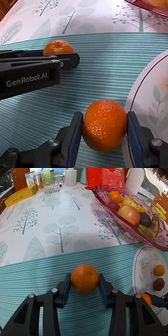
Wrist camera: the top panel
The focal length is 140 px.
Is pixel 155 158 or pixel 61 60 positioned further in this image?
pixel 61 60

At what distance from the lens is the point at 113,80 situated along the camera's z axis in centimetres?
16.0

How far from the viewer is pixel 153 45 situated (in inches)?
6.24

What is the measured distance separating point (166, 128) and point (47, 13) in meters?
0.314

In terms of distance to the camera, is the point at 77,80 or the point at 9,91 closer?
the point at 9,91

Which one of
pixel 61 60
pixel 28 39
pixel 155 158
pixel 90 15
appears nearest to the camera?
pixel 155 158

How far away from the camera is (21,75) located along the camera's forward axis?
0.088 metres

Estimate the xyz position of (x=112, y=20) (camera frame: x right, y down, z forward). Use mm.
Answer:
(42, -99, 204)

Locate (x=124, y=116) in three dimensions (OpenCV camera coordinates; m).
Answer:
(0.033, 0.027, 0.112)

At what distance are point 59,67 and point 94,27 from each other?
5.12 inches

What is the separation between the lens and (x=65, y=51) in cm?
16.7

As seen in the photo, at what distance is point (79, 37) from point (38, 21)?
14.6cm

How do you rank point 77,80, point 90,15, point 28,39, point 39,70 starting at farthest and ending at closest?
point 28,39 > point 90,15 > point 77,80 > point 39,70

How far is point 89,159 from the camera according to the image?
5.26 inches

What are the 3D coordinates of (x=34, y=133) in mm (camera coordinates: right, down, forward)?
(-66, 64, 172)

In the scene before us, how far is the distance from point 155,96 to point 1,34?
427 millimetres

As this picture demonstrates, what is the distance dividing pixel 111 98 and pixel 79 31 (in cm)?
12.6

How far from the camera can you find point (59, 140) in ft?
0.285

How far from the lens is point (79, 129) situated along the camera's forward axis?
4.13 inches

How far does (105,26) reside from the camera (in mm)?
203

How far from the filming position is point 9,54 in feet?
0.518

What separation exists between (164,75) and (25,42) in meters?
0.263

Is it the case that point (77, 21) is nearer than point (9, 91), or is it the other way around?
point (9, 91)
